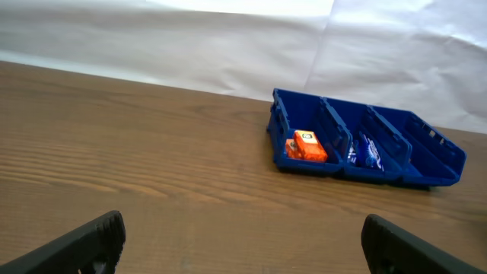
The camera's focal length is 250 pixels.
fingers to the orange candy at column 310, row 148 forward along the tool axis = 11 inches
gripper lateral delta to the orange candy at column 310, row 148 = Right: 4 inches
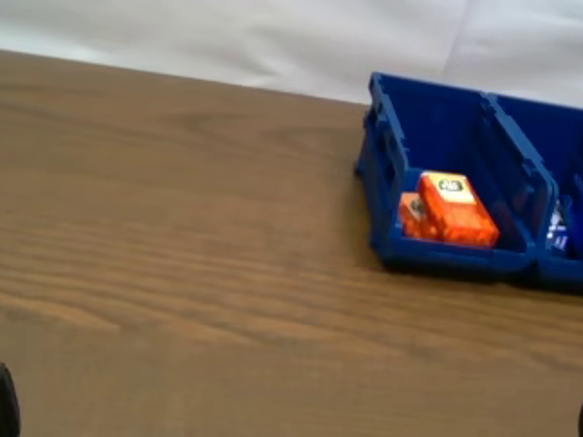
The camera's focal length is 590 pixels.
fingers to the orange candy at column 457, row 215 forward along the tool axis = 11 inches
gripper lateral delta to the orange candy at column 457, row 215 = Right: 4 inches
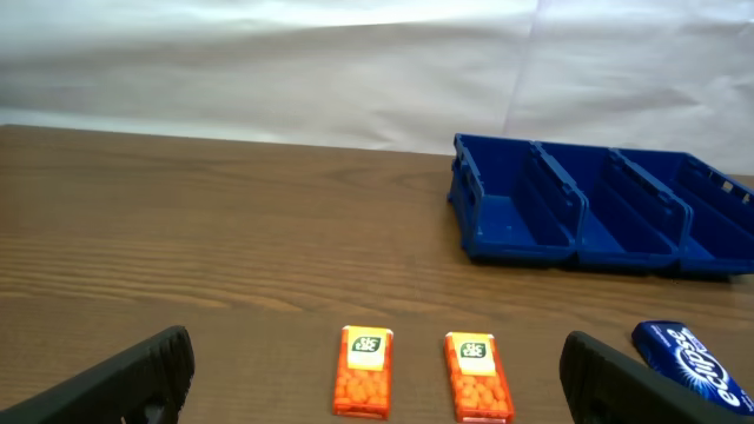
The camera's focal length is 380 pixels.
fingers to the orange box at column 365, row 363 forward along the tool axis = 5 inches
